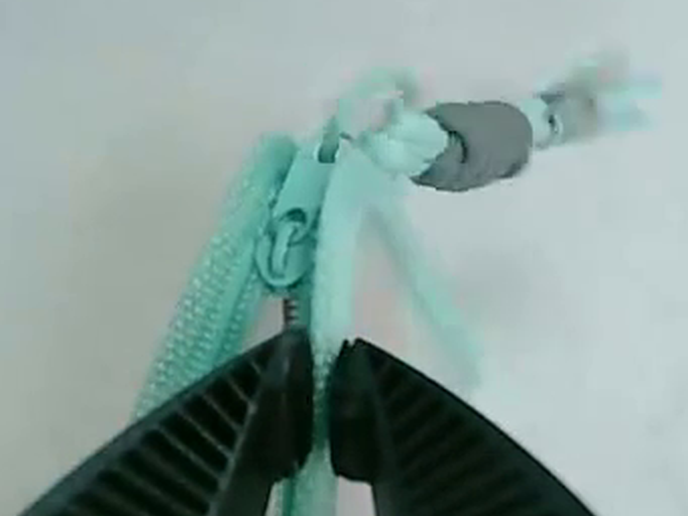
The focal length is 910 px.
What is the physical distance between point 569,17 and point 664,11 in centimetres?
3.5

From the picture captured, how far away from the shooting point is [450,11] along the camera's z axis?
0.367 metres

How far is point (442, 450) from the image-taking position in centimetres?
11.2

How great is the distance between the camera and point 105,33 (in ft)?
1.329

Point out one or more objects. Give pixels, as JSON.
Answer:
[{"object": "grey bead", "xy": [475, 140]}]

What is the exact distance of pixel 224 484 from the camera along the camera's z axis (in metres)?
0.105

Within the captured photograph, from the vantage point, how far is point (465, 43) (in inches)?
14.25

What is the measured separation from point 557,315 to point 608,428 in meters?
0.042

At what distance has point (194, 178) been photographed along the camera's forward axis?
375 mm

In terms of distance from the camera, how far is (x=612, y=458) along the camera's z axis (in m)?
0.307

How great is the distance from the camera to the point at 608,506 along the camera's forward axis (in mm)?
303

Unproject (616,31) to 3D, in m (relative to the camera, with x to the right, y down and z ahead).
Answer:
(0.105, -0.088, 0.348)

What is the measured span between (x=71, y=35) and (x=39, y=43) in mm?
16

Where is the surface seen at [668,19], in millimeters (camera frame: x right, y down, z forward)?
(124, -91, 344)

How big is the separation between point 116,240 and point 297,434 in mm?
258
